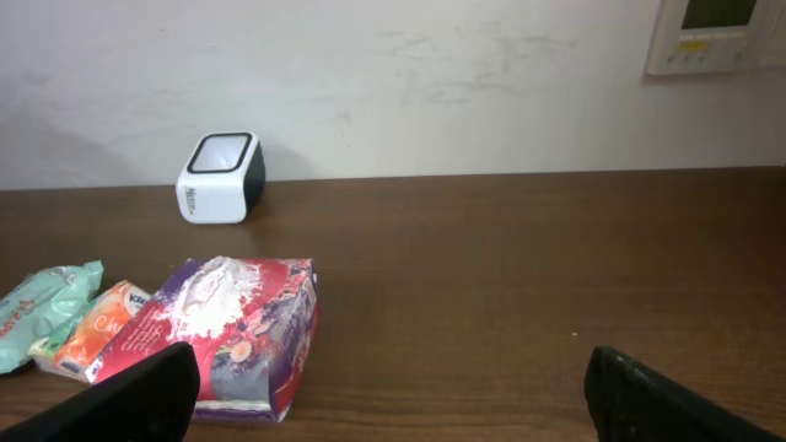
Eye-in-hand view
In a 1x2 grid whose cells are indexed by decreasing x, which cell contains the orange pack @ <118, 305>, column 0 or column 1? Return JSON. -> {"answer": "column 1"}
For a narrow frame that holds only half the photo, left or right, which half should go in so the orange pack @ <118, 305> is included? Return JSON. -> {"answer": "left"}
